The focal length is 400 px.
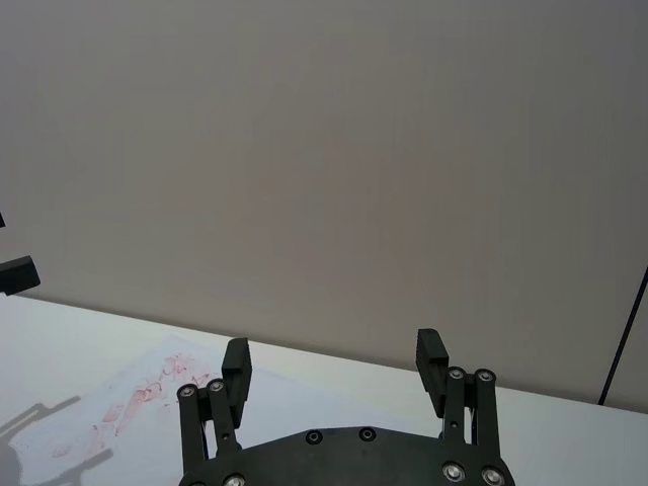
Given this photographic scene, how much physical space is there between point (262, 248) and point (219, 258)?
0.06 m

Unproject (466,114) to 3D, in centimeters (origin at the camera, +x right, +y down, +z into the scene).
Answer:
(11.6, -10.6, 32.8)

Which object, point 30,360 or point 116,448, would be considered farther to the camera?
point 30,360

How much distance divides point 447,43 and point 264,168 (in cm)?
19.4

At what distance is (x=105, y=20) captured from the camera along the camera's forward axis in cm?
37.0

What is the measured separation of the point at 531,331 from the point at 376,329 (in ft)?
0.51

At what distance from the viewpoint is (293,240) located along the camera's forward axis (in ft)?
1.36

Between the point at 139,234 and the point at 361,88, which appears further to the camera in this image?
the point at 139,234

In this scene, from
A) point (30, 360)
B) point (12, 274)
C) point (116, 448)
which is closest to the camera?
point (12, 274)

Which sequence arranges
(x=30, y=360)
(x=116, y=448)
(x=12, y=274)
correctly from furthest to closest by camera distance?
1. (x=30, y=360)
2. (x=116, y=448)
3. (x=12, y=274)

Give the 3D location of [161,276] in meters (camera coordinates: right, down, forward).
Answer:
(-0.197, 0.040, 0.474)

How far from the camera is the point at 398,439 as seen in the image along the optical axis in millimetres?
101

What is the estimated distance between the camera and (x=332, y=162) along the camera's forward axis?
1.218 ft

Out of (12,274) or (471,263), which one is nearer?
(12,274)

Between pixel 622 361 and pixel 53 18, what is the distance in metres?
0.64

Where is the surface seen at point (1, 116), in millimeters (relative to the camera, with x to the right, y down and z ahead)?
(-358, -139, 435)

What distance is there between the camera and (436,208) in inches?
14.38

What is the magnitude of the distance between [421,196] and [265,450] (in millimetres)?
299

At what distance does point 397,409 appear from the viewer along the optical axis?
38.0cm

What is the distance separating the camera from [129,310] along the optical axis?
506 mm

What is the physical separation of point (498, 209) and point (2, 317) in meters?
0.58

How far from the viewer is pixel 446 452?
9.7 centimetres

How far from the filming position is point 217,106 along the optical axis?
0.38 meters
